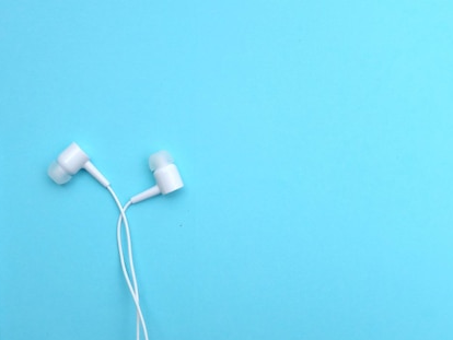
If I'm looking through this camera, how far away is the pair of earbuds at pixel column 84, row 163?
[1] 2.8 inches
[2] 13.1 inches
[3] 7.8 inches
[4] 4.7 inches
2

